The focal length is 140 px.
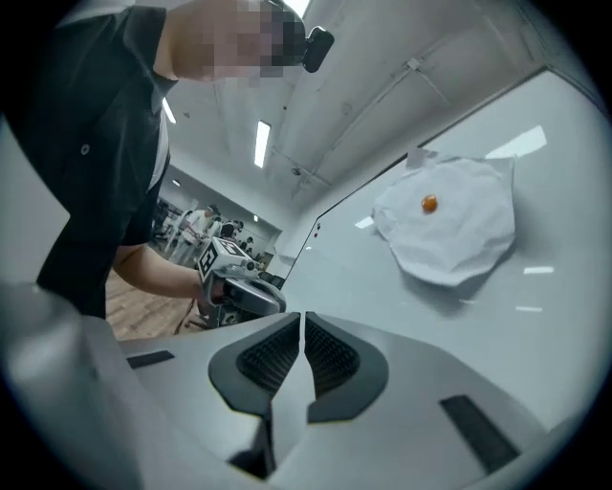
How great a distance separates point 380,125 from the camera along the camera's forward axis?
130.8cm

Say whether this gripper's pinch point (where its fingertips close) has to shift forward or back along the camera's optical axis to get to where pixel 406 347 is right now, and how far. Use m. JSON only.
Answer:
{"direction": "back", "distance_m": 0.057}

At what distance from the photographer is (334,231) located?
609 millimetres

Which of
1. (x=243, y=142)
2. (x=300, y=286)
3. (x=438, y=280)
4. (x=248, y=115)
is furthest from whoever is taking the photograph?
(x=243, y=142)

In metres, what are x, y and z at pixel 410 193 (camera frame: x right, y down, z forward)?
(0.220, -0.105, 0.258)

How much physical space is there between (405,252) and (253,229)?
13.953ft

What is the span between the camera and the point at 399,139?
126.1 centimetres

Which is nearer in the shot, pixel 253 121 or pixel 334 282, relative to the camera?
pixel 334 282

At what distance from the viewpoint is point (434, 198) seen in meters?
0.194

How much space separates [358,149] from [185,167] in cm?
442.1

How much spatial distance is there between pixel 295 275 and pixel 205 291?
0.658m

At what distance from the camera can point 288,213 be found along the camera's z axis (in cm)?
417.7

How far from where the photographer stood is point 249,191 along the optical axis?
381.0cm

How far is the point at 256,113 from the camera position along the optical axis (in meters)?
1.841

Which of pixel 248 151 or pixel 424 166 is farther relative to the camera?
pixel 248 151

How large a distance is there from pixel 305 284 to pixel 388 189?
476 mm

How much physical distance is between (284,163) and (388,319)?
3.040m

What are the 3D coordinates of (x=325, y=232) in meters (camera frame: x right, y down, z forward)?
(0.098, -0.059, 0.726)

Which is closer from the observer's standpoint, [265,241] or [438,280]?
[438,280]

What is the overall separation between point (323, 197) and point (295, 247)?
1.157 m

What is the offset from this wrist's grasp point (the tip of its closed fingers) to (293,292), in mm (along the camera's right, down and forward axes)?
(-61, 199, 616)

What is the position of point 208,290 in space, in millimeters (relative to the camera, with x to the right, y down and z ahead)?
(-150, 72, 193)

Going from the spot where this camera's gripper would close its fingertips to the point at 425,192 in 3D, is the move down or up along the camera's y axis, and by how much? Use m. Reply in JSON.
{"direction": "up", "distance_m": 0.150}

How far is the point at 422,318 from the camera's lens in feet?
0.465

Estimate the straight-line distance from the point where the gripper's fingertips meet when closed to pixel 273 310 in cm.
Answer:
7.8

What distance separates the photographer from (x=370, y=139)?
1512mm

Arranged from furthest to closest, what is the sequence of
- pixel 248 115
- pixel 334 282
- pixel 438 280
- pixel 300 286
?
1. pixel 248 115
2. pixel 300 286
3. pixel 334 282
4. pixel 438 280
